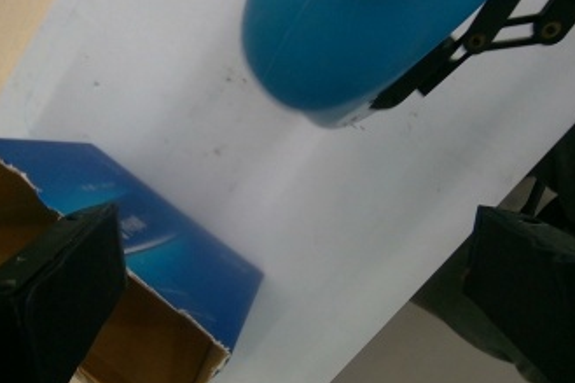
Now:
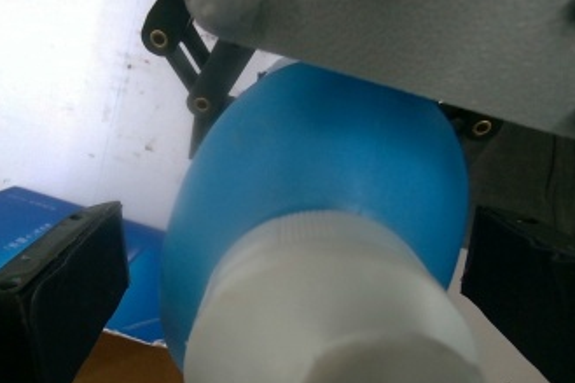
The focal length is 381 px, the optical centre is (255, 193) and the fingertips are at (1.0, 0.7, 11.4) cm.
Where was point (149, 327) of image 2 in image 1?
[177, 297]
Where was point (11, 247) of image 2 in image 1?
[83, 189]
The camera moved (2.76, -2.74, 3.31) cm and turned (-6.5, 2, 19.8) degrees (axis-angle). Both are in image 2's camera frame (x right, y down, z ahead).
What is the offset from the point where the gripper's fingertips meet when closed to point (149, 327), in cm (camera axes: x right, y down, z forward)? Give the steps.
In image 1: (177, 297)
Lens distortion: small
With the camera's turn undone = (177, 297) rotated by (6.5, -2, -19.8) degrees = (197, 275)
Shift in y = 275 - 327 = -52 px
Pixels from centre = 275 - 193 = 82 px
Depth = (focal length * move down - pixels from centre * move ahead) / shift = (381 * (-2.74) - 82 * 3.31) / (-52) = (-1043.94 - 271.42) / (-52) = -1315.36 / (-52) = 25.3 cm
Right of the camera: about -7.1 cm
Down from the camera: about 9.0 cm
From the fingertips = (right, down, depth) - fingertips = (-7.1, 9.0, 25.3) - (1.0, 0.7, 11.4) = (-8.1, 8.3, 13.9) cm
Between the fingers? no
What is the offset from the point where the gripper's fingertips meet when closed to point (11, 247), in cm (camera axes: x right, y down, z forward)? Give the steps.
In image 1: (83, 189)
Lens distortion: small
With the camera's turn undone = (83, 189) rotated by (6.5, -2, -19.8) degrees = (69, 208)
Shift in x = 69 - 11 = 58 px
Pixels from centre = 69 - 255 = -186 px
Depth = (focal length * move right - pixels from centre * move ahead) / shift = (381 * 2.76 - (-186) * 3.31) / 58 = (1051.56 - (-615.66)) / 58 = 1667.22 / 58 = 28.7 cm
Right of the camera: about -18.6 cm
Down from the camera: about 4.2 cm
From the fingertips = (right, down, depth) - fingertips = (-18.6, 4.2, 28.7) - (1.0, 0.7, 11.4) = (-19.6, 3.5, 17.3) cm
Between the fingers? no
